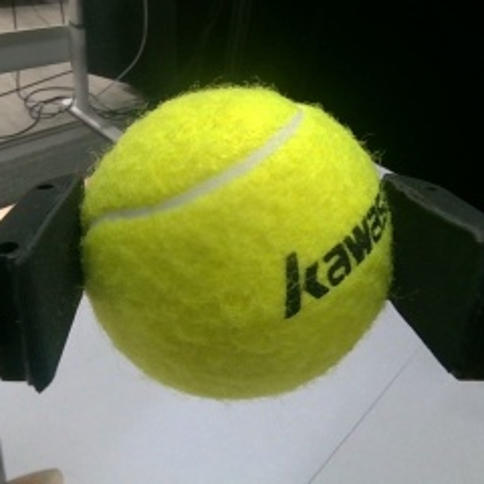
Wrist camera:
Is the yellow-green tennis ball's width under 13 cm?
Yep.

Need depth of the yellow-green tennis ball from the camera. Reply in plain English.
The distance from the camera to the yellow-green tennis ball is 6.2 cm.

